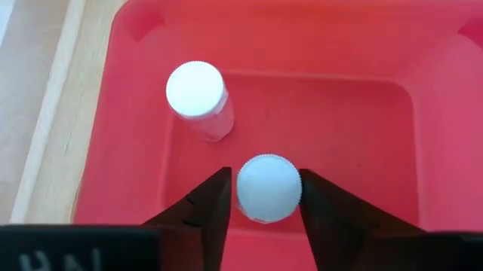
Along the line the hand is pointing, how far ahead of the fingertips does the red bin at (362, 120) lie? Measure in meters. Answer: 0.063 m.
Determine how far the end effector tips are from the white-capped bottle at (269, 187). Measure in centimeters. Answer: 1.8 cm.
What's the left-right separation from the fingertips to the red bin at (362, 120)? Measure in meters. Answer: Right: 0.070 m.
